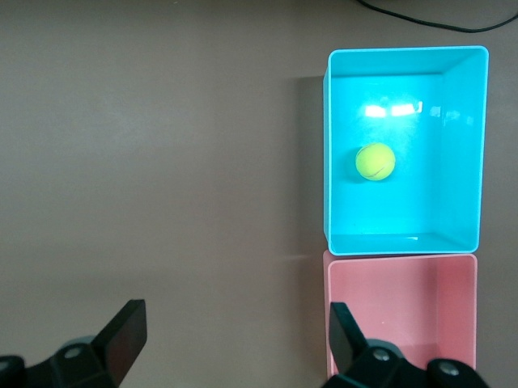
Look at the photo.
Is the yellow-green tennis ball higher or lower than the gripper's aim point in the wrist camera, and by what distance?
up by 0.080 m
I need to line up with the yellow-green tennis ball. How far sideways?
right by 0.203 m
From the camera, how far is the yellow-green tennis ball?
about 0.518 m
